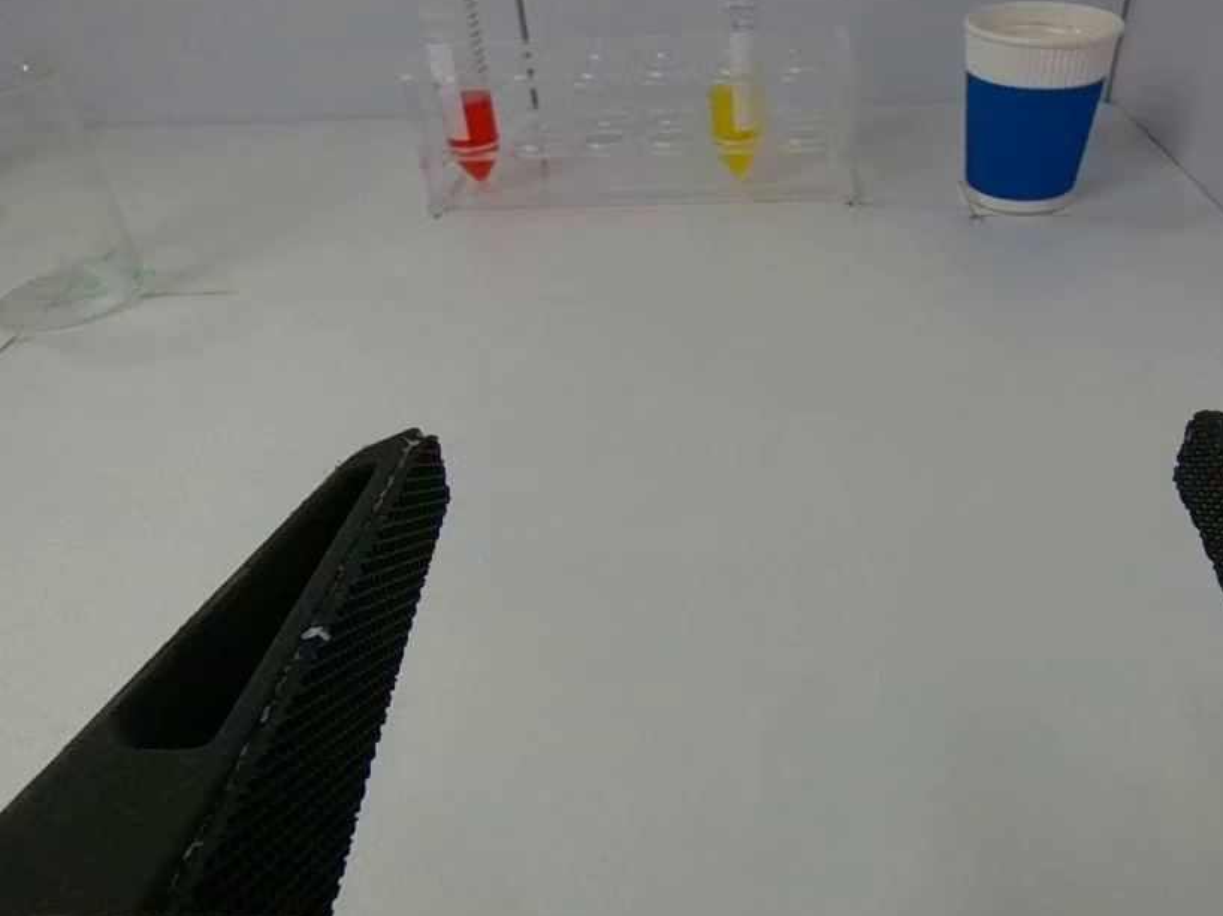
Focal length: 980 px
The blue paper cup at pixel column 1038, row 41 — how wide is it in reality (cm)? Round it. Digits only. 6
